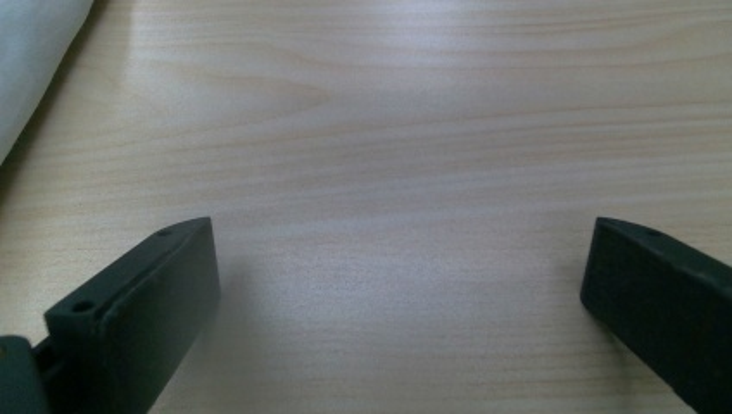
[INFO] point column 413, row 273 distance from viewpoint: 10 centimeters.
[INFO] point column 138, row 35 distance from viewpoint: 14 centimeters.
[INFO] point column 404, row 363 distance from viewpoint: 9 centimeters.
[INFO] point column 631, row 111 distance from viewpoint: 13 centimeters.
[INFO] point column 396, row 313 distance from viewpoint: 10 centimeters.
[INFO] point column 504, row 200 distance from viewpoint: 11 centimeters.
